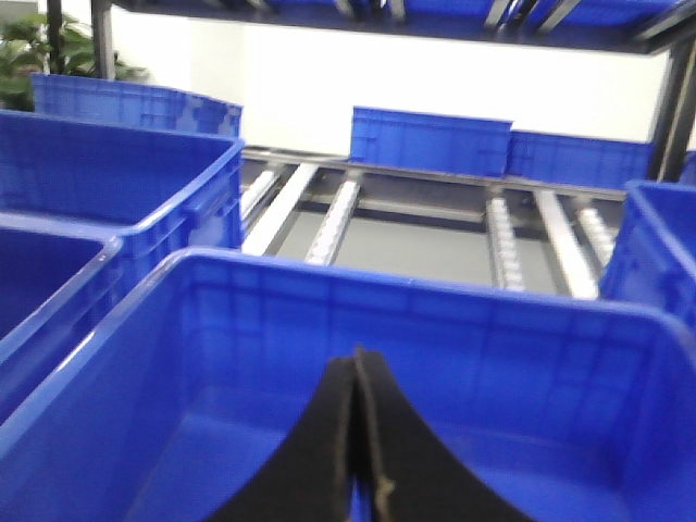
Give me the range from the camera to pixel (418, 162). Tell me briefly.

In camera coordinates, pixel (418, 162) has a depth of 1.484 metres.

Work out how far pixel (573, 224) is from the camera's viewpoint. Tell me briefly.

Pixel (573, 224) has a depth from the camera of 1.058 metres.

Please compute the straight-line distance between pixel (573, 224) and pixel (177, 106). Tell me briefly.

Pixel (573, 224) and pixel (177, 106) are 1.119 metres apart.

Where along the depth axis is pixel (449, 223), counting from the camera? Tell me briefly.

From the lens, pixel (449, 223) is about 1.106 metres away.

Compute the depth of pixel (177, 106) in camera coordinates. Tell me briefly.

Along the camera's viewing axis, pixel (177, 106) is 1.557 metres out.

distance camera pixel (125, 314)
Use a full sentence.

Relative to the camera, pixel (125, 314) sits at a depth of 0.398 metres.

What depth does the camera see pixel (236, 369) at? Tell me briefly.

The scene depth at pixel (236, 369) is 0.536 metres.

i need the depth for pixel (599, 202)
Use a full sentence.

Seen from the camera, pixel (599, 202) lies at a depth of 1.071 metres.

